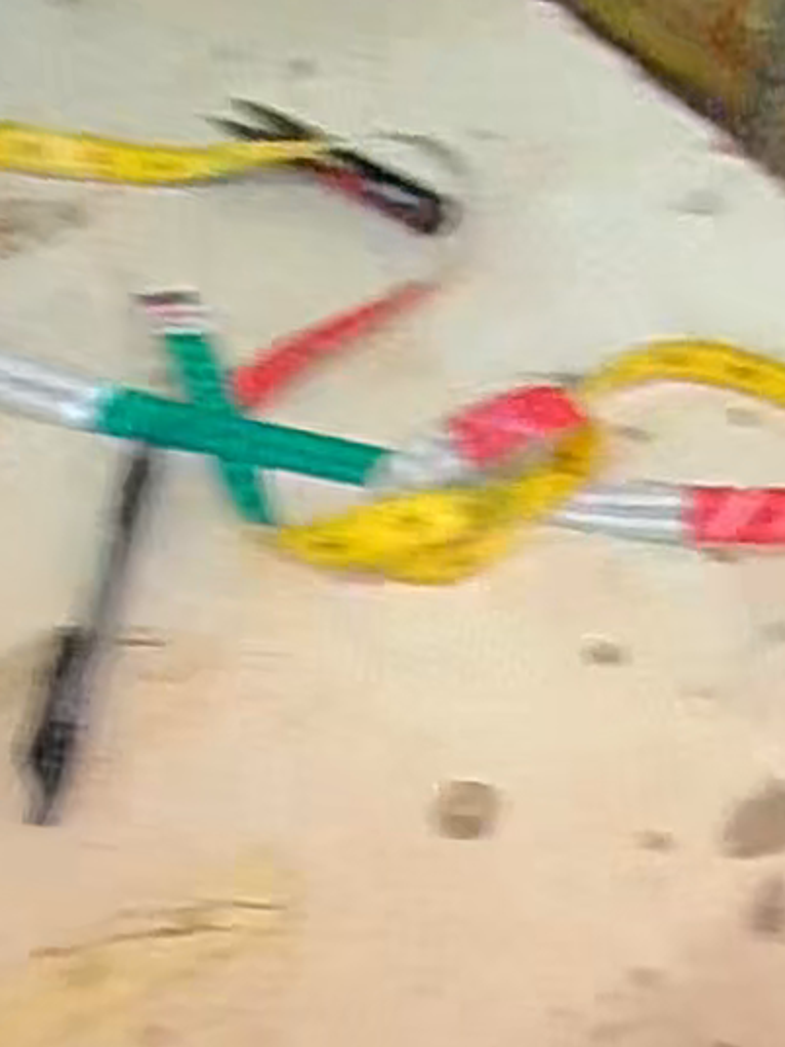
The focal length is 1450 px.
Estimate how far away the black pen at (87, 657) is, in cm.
42.5
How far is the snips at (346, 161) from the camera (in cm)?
58.2
